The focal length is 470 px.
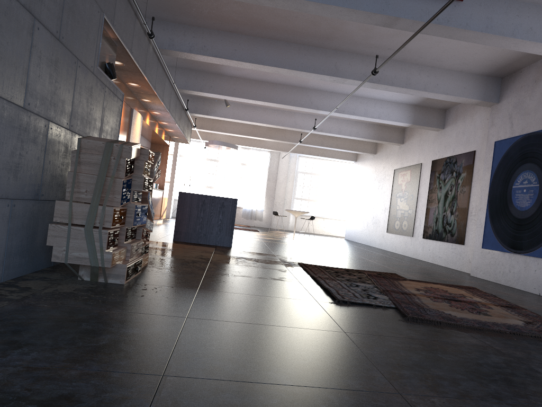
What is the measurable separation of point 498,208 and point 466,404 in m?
7.38

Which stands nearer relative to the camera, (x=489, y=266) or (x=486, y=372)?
(x=486, y=372)

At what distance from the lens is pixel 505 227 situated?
8.53m

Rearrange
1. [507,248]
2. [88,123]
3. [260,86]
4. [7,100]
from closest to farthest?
[7,100] < [88,123] < [507,248] < [260,86]

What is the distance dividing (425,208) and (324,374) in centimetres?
1096

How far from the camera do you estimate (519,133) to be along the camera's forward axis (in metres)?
8.47

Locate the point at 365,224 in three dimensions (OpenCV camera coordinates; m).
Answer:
(2.89, 0.43, 18.17)

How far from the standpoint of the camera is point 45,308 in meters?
2.96

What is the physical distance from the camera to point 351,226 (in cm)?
2029

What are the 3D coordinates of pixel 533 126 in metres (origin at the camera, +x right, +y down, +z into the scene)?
(4.18, -1.50, 8.09)

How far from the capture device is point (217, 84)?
451 inches

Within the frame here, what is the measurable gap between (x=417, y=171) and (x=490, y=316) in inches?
369

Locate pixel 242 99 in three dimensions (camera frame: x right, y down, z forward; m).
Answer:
(-1.20, -2.83, 11.61)

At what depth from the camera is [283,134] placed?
1748 cm

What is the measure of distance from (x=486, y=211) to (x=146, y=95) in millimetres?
7010

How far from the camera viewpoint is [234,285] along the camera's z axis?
4.70 meters

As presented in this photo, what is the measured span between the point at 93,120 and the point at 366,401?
4.49 m

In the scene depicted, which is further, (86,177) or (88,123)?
(88,123)

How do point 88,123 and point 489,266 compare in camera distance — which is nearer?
point 88,123

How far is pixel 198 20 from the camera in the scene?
824cm

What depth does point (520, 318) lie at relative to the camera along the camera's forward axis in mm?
4648

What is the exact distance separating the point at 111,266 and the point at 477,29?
17.6 feet

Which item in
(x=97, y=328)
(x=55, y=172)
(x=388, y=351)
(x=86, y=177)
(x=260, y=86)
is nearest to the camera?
(x=97, y=328)
